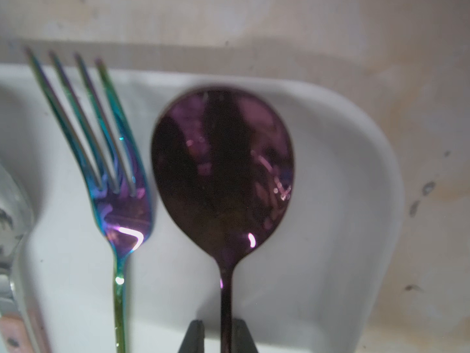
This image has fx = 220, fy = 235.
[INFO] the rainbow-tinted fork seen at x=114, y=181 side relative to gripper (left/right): left
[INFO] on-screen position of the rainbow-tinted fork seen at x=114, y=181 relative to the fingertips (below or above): above
